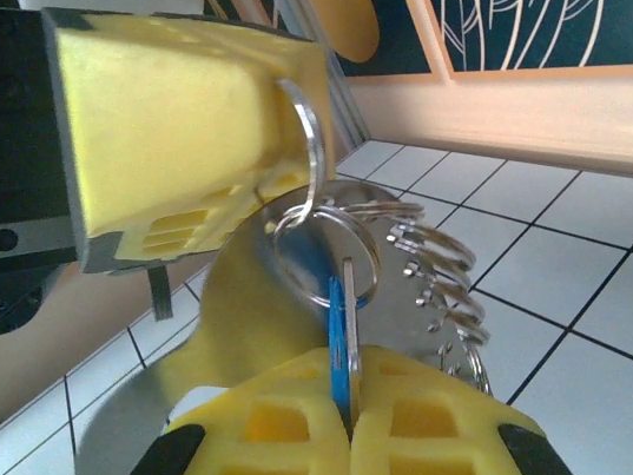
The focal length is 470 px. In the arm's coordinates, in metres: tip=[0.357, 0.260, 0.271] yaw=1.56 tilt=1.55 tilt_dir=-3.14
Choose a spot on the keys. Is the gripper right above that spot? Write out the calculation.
Keys: at (340, 329)
Where the gripper would land: (349, 375)
Gap right in the picture: about 0.006 m
Gap up in the picture: about -0.007 m (measured in the arm's xy plane; from this camera angle, the point appears above the landing spot)
Picture right, in the arm's axes = (cos(yaw), sin(yaw)) = (cos(1.56), sin(1.56)) = (0.011, 1.000)
Picture up, in the arm's axes = (-sin(yaw), cos(yaw)) = (-1.000, 0.011)
Move = gap right * picture right + gap up * picture up = 0.006 * (0.011, 1.000) + (-0.007) * (-1.000, 0.011) = (0.007, 0.006) m
Target = tip + move = (0.357, 0.260) + (0.007, 0.006) = (0.364, 0.266) m
Length of the move = sqrt(0.007^2 + 0.006^2) = 0.009 m
Lined up (within 0.02 m)? 0.009 < 0.02, so yes
